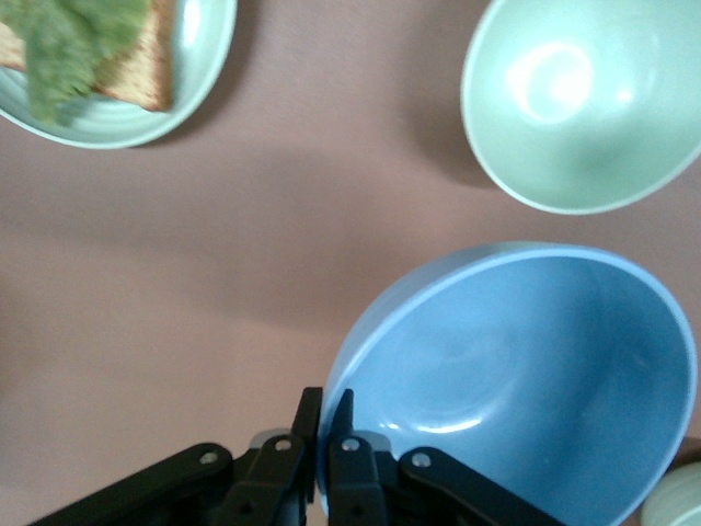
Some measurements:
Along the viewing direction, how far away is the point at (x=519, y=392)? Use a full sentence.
Looking through the camera, the point at (x=519, y=392) is about 196 millimeters away.
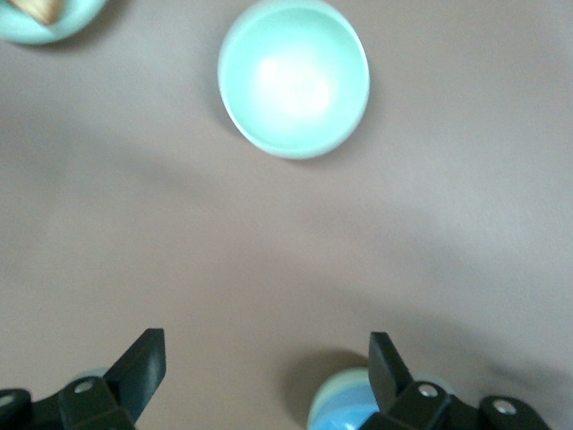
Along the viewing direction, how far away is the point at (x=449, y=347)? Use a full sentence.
Looking through the camera, the point at (x=449, y=347) is about 438 millimeters away.
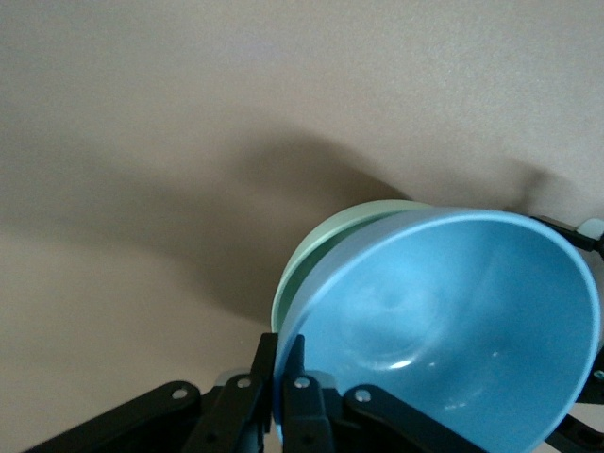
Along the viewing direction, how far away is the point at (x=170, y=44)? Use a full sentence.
Looking through the camera, the point at (x=170, y=44) is about 186 millimeters away.
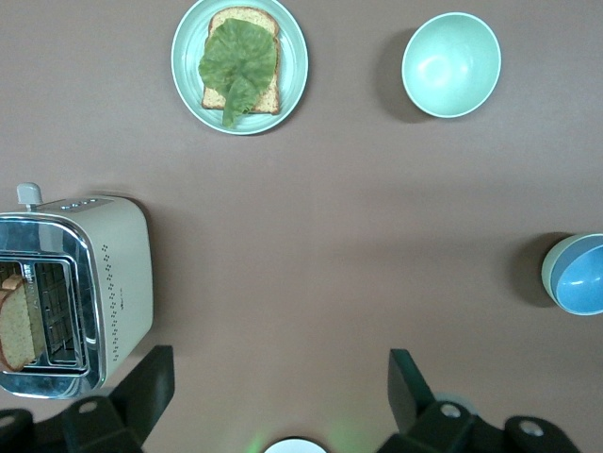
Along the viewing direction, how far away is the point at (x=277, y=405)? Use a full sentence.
Looking through the camera, the point at (x=277, y=405) is about 685 millimeters away.
